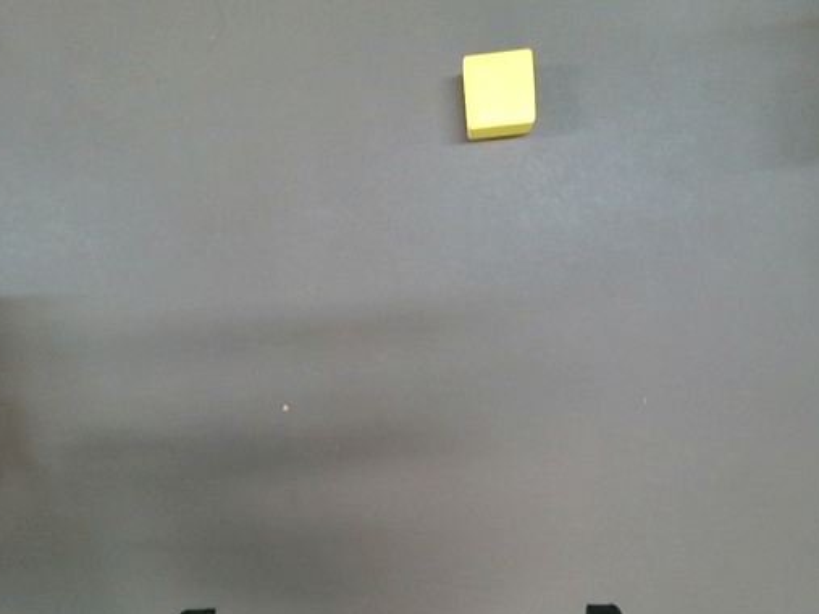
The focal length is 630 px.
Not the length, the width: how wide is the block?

5.1 cm

